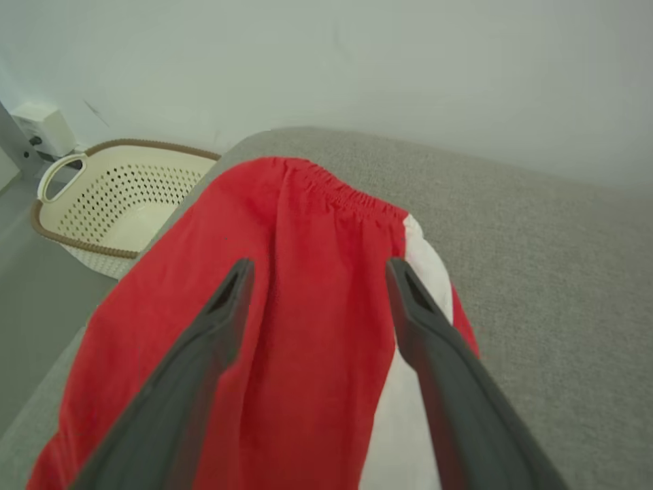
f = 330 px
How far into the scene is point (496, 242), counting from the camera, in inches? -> In this image, the depth of point (496, 242) is roughly 7.9 inches.
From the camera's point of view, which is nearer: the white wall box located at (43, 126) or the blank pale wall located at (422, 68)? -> Looking at the white wall box located at (43, 126) and the blank pale wall located at (422, 68), what sits nearer the lens is the blank pale wall.
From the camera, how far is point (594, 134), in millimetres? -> The distance from the camera to point (594, 134) is 348 millimetres.
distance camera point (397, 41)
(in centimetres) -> Point (397, 41) is at a depth of 33.3 centimetres.
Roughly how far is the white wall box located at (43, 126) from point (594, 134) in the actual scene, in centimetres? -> From the white wall box located at (43, 126) to point (594, 134) it is 78.1 centimetres.
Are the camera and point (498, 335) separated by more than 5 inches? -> Yes
